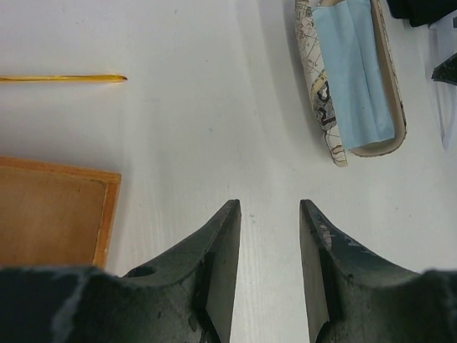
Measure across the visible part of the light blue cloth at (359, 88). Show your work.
True size: about 13.4 cm
Edges: (340, 2), (371, 142)
Size in the image = sqrt((371 - 340)^2 + (142 - 2)^2) = 143 px
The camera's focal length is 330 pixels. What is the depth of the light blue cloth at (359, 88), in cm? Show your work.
Distance = focal length * true size / size in the image = 330 * 13.4 / 143 = 30.9 cm
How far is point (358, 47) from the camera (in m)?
0.30
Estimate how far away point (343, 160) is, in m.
0.27
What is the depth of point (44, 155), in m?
0.22
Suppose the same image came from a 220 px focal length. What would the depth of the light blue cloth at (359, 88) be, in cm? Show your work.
Distance = focal length * true size / size in the image = 220 * 13.4 / 143 = 20.6 cm
